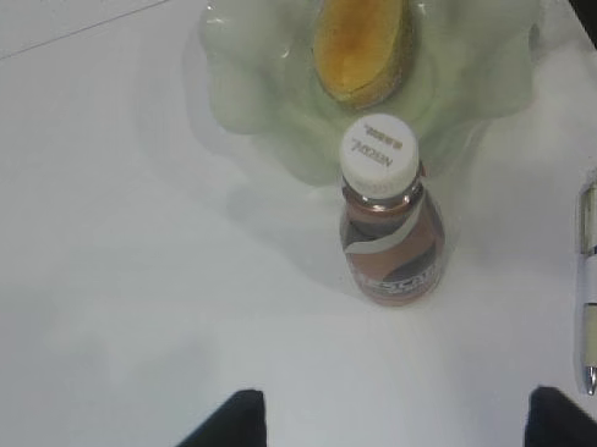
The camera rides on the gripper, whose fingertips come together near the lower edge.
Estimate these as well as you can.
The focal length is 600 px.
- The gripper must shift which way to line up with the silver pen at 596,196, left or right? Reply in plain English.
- With the gripper as reference, the silver pen at 596,196 sits to the right.
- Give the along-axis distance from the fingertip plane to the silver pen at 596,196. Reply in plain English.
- In the pointing direction, the distance still to close between the jaws and the silver pen at 596,196 is 0.286 metres.
